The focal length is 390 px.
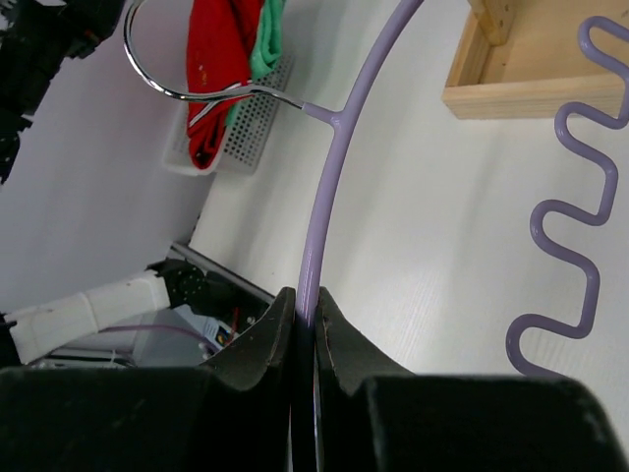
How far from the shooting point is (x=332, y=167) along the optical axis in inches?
4.81

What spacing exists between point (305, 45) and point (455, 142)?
17.26 inches

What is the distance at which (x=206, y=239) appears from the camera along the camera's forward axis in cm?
82.4

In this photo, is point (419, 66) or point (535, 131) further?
point (419, 66)

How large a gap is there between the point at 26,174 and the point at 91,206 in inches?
4.96

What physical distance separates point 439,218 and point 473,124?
124 mm

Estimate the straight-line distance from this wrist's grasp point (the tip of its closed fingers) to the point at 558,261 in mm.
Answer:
327

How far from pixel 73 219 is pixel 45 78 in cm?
39.1

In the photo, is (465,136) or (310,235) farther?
(465,136)

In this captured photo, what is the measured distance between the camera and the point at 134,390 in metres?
0.03

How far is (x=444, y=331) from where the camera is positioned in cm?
42.7

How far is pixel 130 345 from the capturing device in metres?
0.90

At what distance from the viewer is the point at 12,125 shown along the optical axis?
0.45 m

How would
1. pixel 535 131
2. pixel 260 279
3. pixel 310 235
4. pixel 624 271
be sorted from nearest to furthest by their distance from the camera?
pixel 310 235 < pixel 624 271 < pixel 535 131 < pixel 260 279

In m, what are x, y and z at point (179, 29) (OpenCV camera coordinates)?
(-0.296, -0.458, 0.835)

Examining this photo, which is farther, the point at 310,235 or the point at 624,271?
the point at 624,271

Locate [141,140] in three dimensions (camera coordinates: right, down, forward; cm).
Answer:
(-37.9, -21.7, 83.6)

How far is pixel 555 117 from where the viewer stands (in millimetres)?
374

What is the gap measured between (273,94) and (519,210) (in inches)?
19.04

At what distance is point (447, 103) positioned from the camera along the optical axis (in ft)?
1.50

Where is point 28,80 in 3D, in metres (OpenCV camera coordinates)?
(-0.337, -0.188, 0.450)

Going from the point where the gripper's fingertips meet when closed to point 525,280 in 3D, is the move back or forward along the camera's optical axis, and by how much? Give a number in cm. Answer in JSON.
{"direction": "forward", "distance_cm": 23.6}

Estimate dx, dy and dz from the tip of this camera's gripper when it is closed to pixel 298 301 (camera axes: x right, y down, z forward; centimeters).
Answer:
(-0.1, -0.1, -3.0)

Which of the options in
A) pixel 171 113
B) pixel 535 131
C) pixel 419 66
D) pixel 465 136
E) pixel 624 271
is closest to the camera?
pixel 624 271

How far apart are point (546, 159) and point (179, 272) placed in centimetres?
51.6

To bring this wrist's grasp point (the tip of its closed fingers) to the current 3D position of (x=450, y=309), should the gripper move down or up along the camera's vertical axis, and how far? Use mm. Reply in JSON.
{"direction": "down", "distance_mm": 58}

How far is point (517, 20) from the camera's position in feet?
1.52
